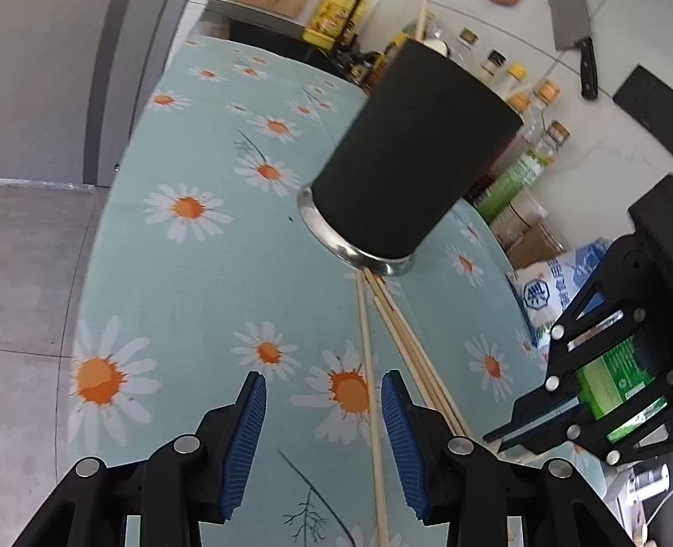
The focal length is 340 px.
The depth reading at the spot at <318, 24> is ninety-two centimetres.
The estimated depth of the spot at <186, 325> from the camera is seventeen centimetres.
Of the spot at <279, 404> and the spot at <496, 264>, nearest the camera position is the spot at <279, 404>.
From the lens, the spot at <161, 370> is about fourteen centimetres away.
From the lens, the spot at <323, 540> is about twelve centimetres away.
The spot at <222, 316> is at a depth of eighteen centimetres.
